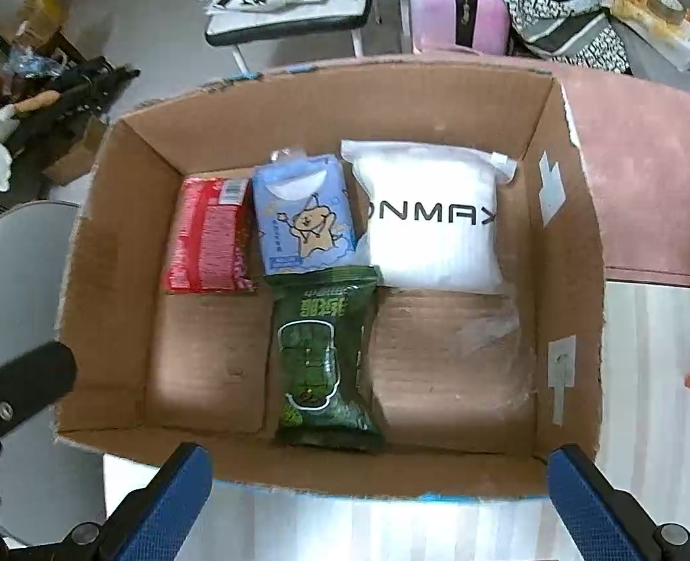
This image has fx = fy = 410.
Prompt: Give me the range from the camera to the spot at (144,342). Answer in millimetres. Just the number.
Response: 305

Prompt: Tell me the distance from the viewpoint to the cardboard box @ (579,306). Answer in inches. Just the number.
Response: 7.4

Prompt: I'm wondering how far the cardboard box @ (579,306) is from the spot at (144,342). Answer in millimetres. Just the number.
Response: 315

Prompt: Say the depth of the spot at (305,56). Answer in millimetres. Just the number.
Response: 1262

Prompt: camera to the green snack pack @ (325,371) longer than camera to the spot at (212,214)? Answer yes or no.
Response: No

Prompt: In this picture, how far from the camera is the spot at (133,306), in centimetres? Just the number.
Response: 29.4

